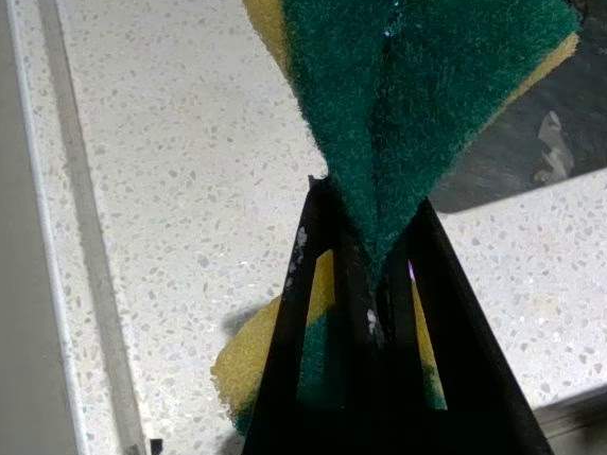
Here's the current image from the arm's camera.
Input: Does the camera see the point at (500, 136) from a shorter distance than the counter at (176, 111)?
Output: No
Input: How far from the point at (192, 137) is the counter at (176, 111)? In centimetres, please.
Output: 1.8 centimetres
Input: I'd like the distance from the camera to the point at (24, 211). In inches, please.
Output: 11.0 inches
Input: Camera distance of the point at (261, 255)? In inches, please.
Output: 13.4 inches
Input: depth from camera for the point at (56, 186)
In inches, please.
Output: 12.0 inches
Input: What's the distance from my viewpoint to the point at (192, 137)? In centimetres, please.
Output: 36.5 centimetres
